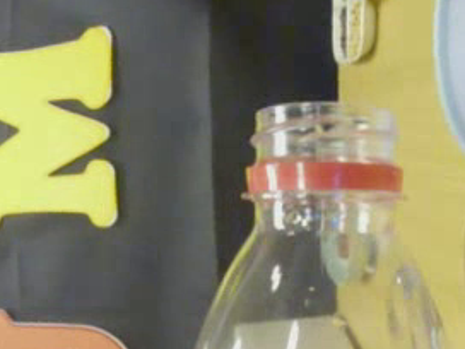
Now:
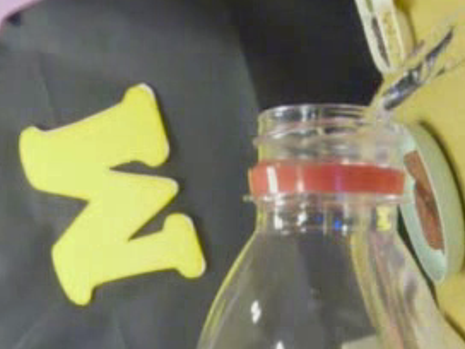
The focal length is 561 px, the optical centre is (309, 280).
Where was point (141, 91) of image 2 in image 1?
[100, 33]
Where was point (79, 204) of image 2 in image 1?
[9, 131]
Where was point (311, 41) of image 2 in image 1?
[278, 18]
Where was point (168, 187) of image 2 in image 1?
[100, 131]
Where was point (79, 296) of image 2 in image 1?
out of view
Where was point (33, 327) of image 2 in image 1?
out of view
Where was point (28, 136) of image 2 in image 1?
out of view
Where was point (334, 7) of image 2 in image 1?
out of view
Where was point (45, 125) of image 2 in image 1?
out of view
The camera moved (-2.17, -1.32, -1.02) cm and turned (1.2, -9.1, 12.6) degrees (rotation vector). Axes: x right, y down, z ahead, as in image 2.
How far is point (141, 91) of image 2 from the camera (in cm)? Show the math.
Match in image 1: (100, 33)
Lens distortion: too large to triangulate
Depth ≈ 85.5 cm
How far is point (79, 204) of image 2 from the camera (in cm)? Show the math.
Match in image 1: (9, 131)
Lens distortion: too large to triangulate
Depth ≈ 92.7 cm
